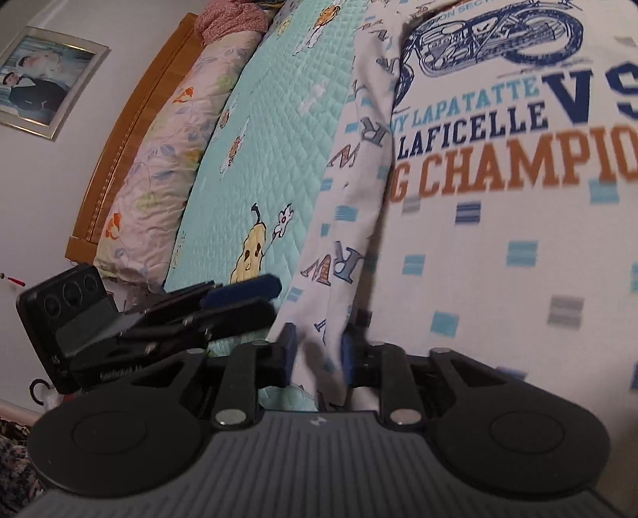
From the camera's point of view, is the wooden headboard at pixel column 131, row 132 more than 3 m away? No
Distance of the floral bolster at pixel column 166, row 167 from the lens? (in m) 0.895 m
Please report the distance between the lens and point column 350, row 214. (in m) 0.168 m
